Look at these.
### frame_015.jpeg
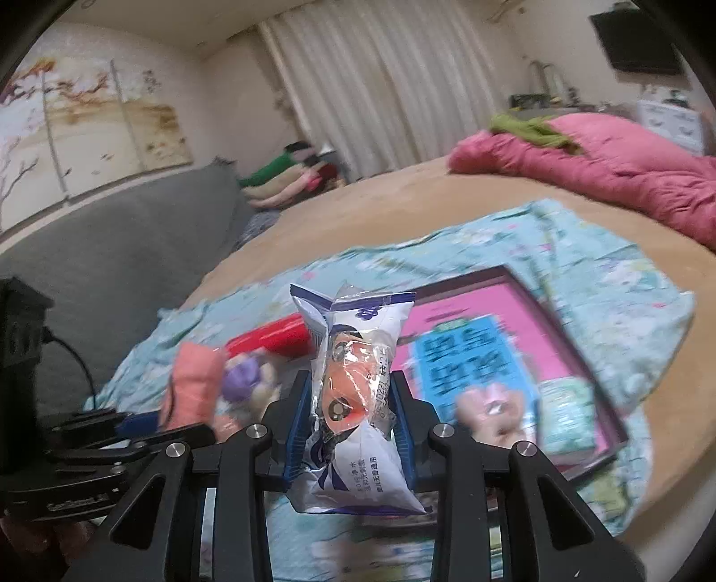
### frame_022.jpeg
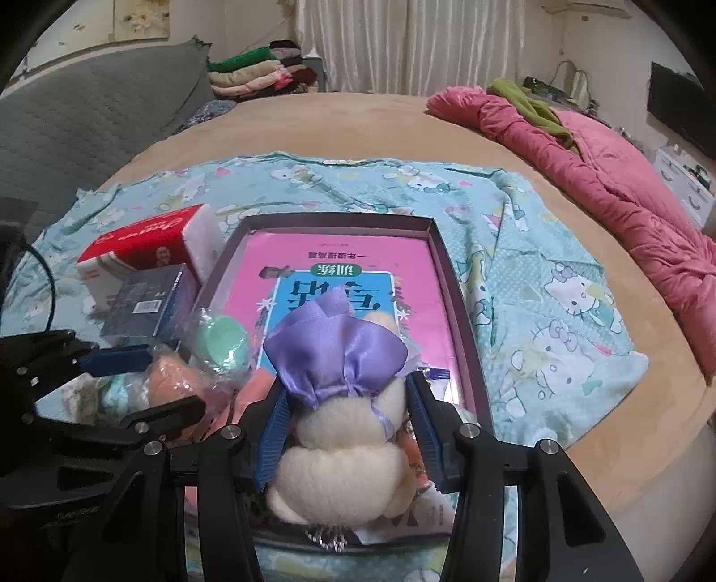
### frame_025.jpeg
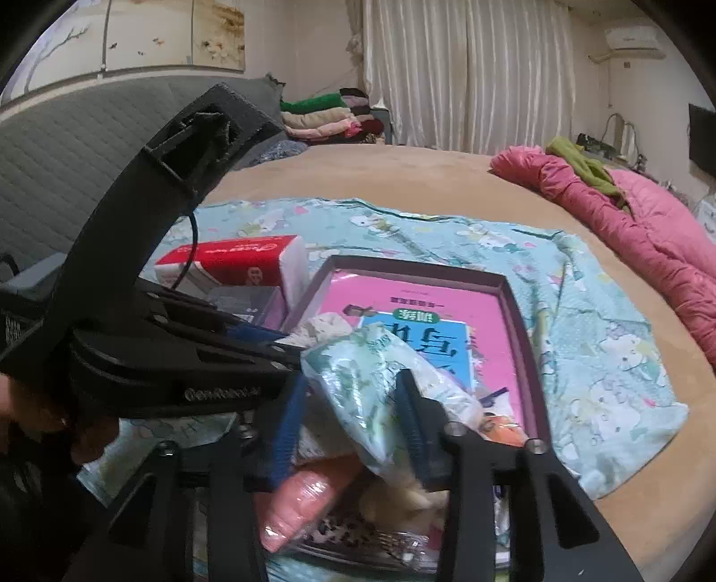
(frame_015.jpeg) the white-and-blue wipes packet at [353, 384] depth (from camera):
0.09 m
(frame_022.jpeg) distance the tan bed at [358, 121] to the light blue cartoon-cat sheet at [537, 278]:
0.76 m
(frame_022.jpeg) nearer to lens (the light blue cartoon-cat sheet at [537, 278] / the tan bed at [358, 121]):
the light blue cartoon-cat sheet
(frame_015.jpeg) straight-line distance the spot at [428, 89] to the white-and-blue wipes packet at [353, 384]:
3.19 m
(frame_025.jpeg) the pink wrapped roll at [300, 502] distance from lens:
0.12 m
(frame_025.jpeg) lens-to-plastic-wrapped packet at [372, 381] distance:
0.12 m
